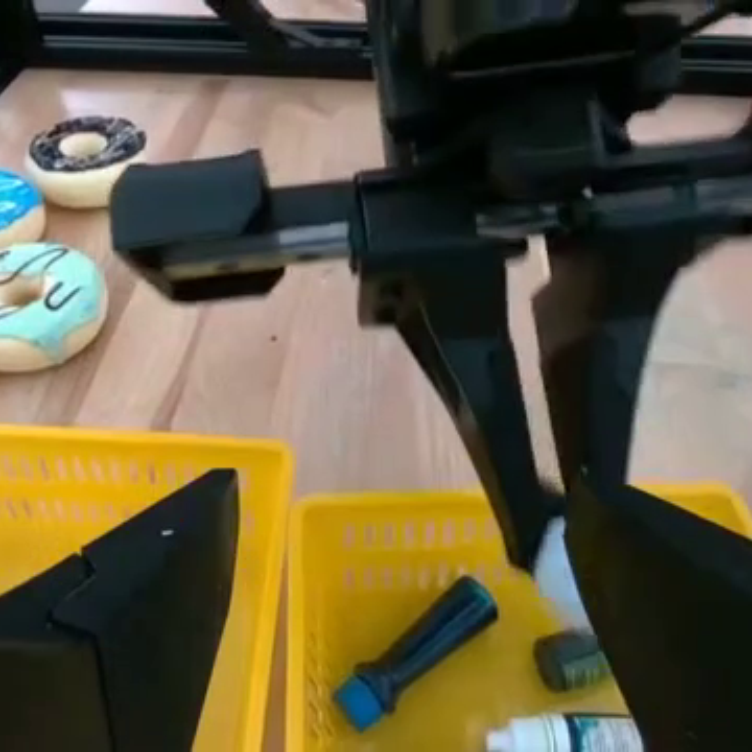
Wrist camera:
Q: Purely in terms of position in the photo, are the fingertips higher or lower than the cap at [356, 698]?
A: higher
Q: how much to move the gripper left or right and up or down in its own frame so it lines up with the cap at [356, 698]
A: 0.003 metres left, then 0.118 metres down
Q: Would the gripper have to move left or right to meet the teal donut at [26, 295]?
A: left
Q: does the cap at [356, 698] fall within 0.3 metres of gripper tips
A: yes
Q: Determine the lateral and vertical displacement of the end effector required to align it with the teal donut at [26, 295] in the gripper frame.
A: 0.168 metres left, then 0.024 metres down
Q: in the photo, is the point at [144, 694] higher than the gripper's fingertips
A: no
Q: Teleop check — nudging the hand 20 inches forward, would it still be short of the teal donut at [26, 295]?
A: no
